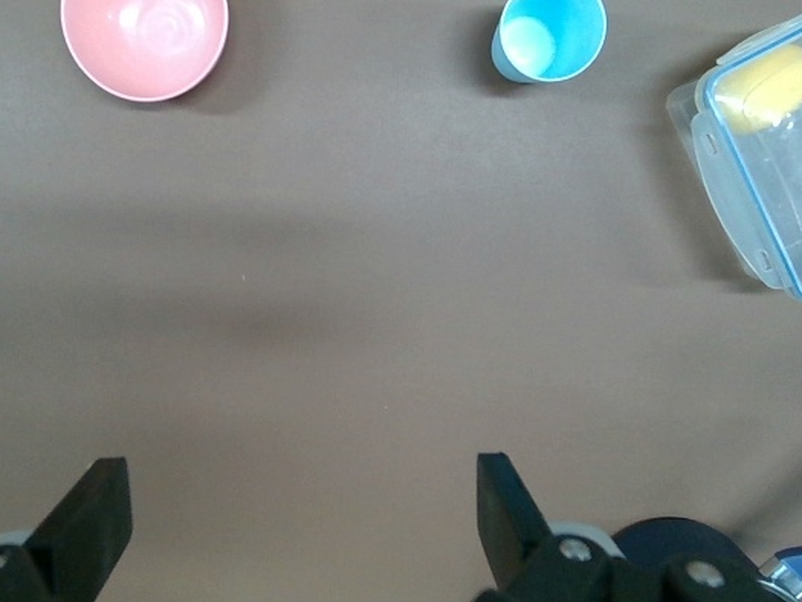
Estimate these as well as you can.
Check the distance from my fingertips to the blue cup at (549, 37).
Options: 688 mm | 446 mm
446 mm
